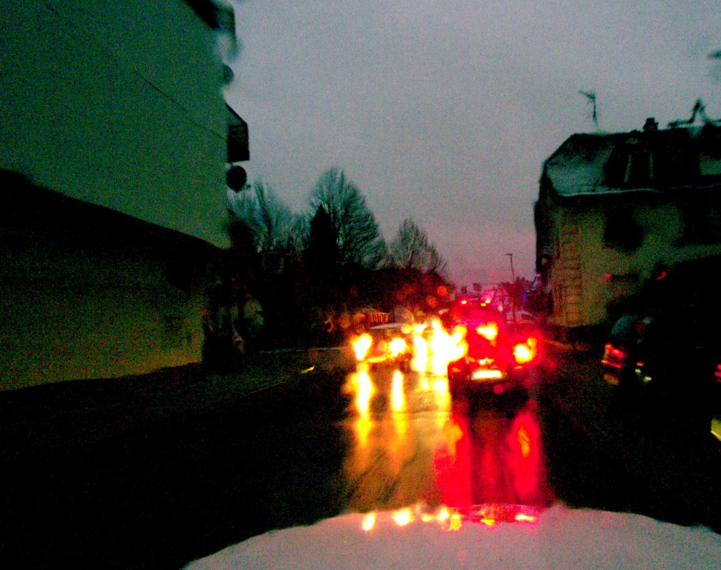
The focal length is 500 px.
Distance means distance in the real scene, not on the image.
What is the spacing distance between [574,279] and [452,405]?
13.4 m

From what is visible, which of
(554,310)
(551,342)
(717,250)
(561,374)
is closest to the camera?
(717,250)

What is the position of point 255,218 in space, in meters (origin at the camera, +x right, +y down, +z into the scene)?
(-3.34, -2.27, 18.76)

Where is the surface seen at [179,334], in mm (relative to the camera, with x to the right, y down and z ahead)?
(-4380, 1289, 14109)

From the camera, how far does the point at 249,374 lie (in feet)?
52.6

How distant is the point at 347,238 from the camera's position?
34192mm

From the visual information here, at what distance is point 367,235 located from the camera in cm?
3442

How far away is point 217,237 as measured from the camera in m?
14.6

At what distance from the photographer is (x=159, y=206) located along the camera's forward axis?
1232 centimetres

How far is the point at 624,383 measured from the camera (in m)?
6.95

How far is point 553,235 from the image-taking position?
79.5ft

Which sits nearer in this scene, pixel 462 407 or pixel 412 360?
pixel 462 407

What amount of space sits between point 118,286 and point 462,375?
766cm

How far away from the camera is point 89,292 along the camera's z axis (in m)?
11.3

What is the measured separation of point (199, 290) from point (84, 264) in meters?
4.07

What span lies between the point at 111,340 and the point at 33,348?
1.83 m

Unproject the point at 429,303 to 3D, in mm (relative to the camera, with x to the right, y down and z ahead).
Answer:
(11391, 2784, 76881)

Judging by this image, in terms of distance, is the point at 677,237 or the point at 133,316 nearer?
the point at 133,316

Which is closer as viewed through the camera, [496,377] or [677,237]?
[496,377]

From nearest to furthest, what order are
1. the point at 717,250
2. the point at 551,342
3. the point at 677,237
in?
the point at 717,250
the point at 677,237
the point at 551,342

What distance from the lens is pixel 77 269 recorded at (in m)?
11.2

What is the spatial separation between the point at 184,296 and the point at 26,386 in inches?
199

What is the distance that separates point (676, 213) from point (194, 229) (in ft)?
58.7
